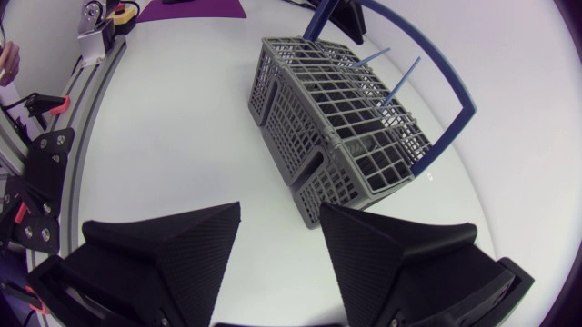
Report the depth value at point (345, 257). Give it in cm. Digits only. 8.2
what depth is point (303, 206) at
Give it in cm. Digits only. 23.7
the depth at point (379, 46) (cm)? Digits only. 73.6
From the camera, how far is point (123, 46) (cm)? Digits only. 29.9
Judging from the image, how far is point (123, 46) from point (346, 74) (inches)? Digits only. 17.5
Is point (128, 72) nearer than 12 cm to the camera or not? no
